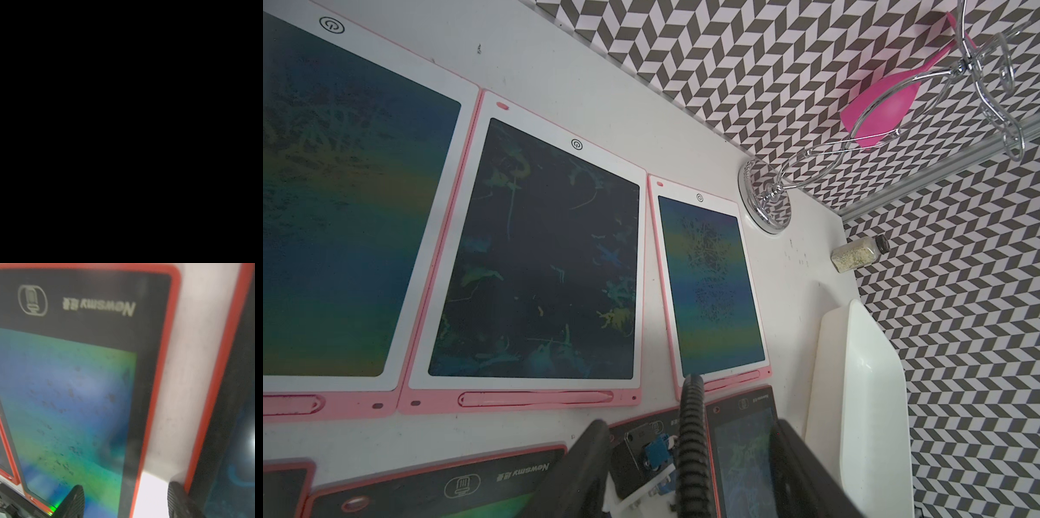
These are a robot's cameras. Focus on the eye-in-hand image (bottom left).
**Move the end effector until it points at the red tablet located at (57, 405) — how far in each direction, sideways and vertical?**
Left: 37 mm and up: 40 mm.

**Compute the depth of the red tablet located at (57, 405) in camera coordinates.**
About 104 mm.

